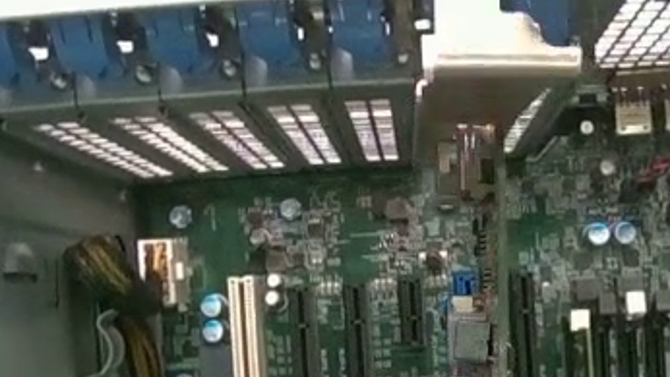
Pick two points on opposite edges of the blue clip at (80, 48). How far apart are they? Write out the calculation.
Actual span ≈ 1.3 cm
Endpoints: (56, 54), (114, 41)
Span in the image = √((114 − 56)² + (54 − 41)²) = 59 px
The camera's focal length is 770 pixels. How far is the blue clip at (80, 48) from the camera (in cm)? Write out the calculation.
Depth = focal length × actual span ÷ span in the image = 770 × 1.3 ÷ 59 = 17.0 cm
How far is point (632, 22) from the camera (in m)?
0.21
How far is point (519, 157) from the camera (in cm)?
28.4
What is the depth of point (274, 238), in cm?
28.8
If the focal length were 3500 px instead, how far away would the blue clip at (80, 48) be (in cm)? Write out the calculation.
Depth = focal length × actual span ÷ span in the image = 3500 × 1.3 ÷ 59 = 77.1 cm
